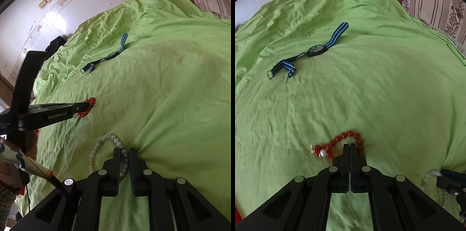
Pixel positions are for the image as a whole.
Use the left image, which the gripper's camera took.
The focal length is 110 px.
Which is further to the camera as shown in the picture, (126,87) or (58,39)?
(58,39)

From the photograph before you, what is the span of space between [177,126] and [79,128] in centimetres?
15.8

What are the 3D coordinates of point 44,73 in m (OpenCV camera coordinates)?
(-0.482, -0.287, 0.591)

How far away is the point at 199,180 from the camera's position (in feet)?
0.172

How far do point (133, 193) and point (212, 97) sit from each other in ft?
0.393

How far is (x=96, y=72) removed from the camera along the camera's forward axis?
1.020 ft

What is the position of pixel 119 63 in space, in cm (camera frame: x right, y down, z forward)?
(0.9, -13.6, 26.2)

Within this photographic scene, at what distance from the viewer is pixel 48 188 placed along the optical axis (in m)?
0.139

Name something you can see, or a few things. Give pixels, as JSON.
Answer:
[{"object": "pale bead bracelet", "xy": [106, 149]}]

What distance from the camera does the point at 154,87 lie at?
14.1 centimetres

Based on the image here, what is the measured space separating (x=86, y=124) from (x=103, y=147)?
67 millimetres

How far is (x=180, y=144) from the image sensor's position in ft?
0.266

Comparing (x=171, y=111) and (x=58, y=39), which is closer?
(x=171, y=111)

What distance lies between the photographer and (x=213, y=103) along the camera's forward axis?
7.7 centimetres

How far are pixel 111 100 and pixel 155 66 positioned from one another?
9.8 cm

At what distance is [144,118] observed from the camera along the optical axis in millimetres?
123

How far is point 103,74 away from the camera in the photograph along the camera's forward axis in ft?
0.902

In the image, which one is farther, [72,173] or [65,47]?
[65,47]
